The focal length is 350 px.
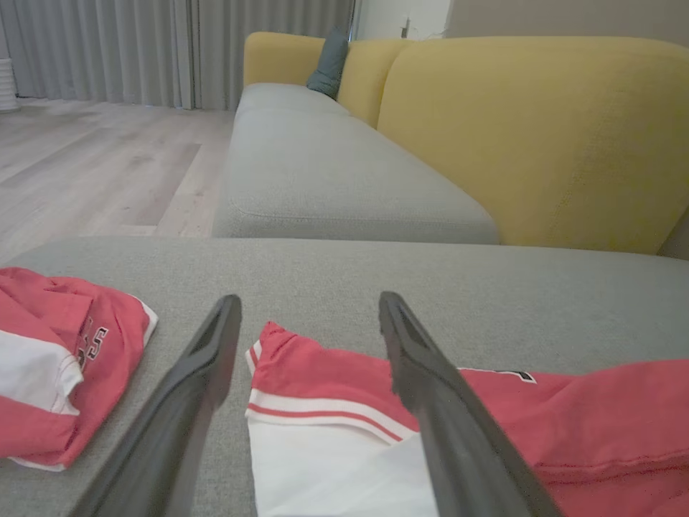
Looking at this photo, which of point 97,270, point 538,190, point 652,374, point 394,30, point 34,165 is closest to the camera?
point 652,374

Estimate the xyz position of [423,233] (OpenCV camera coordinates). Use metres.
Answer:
(0.145, -0.046, 0.674)

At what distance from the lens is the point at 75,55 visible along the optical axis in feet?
9.524

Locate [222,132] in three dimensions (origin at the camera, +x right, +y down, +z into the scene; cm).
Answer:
(-91.5, -95.0, 259.0)

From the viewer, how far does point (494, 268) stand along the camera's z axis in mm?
442

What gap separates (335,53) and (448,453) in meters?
2.531

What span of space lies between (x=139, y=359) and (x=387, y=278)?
25.1 centimetres

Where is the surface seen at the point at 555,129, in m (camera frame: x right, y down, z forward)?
(0.381, -0.233, 0.675)

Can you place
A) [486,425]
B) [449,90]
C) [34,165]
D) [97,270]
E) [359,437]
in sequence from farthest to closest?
[34,165] > [449,90] > [97,270] > [359,437] > [486,425]

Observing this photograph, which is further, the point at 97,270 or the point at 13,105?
the point at 13,105

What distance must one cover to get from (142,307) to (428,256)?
1.078 feet

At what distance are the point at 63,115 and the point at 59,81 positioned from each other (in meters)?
0.873

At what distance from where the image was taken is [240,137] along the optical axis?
1040mm

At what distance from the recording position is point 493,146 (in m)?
0.834

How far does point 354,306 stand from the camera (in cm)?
33.0

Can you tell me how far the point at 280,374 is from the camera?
0.219m

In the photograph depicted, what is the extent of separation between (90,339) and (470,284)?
14.14 inches

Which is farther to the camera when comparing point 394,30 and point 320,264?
point 394,30

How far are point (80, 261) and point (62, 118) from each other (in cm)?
296.4

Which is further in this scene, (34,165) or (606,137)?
(34,165)

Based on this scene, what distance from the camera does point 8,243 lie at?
954 mm

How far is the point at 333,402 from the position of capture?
21.4cm

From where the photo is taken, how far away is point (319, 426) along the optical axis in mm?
202
